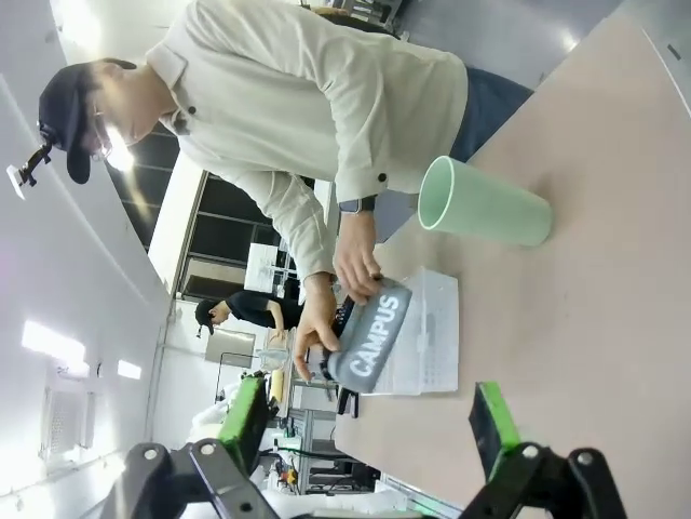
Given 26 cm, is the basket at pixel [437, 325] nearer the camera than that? No.
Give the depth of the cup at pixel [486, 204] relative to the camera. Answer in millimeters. 414 mm.
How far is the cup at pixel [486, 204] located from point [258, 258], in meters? 5.223 m.
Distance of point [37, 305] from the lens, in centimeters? 211.8 cm.
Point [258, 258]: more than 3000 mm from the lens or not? Yes.
